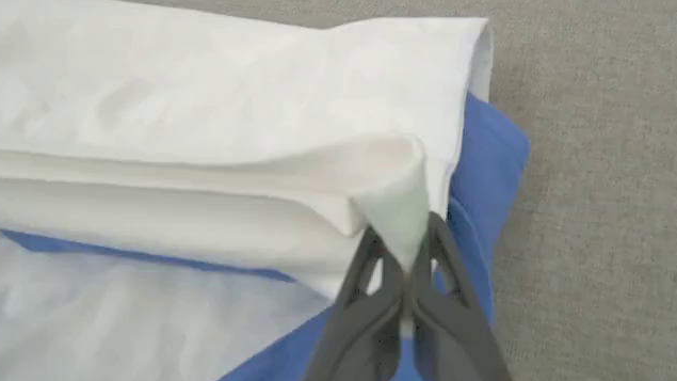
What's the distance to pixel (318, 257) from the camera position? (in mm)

151 mm

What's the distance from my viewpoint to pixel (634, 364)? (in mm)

161 mm

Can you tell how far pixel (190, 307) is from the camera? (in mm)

205 mm

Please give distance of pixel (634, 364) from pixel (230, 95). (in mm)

183 mm

